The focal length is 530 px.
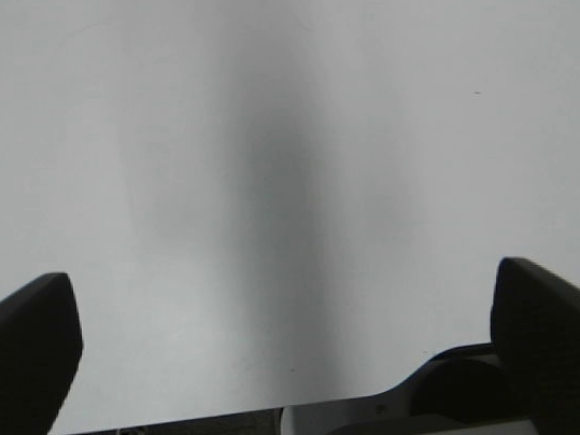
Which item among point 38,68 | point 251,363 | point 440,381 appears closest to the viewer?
point 38,68

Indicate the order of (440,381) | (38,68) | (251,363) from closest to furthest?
1. (38,68)
2. (251,363)
3. (440,381)

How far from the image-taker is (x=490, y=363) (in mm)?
354

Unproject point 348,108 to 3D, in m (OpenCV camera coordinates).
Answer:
(0.037, -0.069, 0.330)

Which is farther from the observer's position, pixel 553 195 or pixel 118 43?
pixel 553 195

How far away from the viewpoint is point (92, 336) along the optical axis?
1.049 ft

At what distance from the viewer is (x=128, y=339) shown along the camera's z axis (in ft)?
1.059

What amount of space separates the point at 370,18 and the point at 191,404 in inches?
10.31

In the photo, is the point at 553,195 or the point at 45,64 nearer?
the point at 45,64

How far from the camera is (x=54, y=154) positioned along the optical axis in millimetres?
307

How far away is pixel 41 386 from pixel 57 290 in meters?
0.019

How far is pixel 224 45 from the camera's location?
316 millimetres

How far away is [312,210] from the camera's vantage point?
0.332 m

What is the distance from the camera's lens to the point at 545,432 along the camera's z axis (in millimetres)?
107

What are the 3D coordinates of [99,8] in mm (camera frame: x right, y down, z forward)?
(-110, -121, 303)

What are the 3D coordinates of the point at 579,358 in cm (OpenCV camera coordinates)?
(4.9, 2.4, 9.3)

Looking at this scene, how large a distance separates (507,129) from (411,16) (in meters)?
0.096

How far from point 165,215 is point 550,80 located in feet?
0.865

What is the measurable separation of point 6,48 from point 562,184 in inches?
13.90

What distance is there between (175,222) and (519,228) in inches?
8.73

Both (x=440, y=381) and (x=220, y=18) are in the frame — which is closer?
(x=220, y=18)

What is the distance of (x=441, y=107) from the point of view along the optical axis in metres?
0.339

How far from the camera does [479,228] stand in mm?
349
